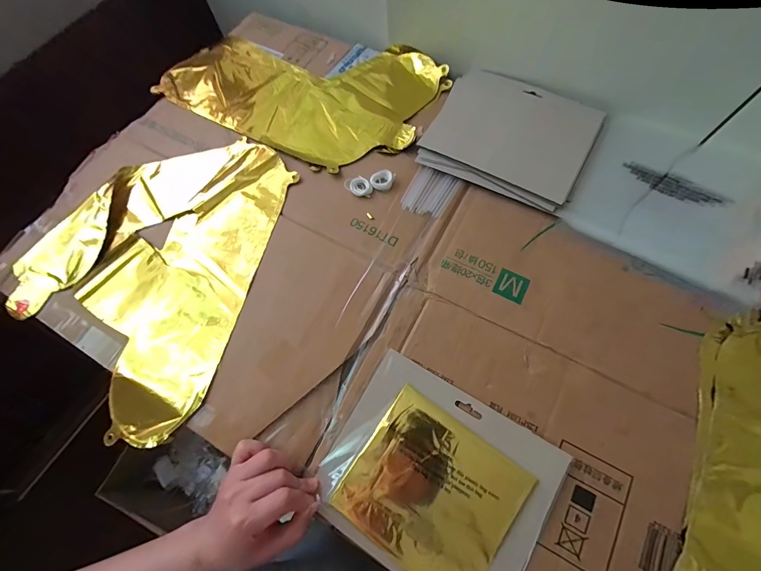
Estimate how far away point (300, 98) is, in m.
0.51
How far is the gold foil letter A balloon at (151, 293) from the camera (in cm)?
40.9
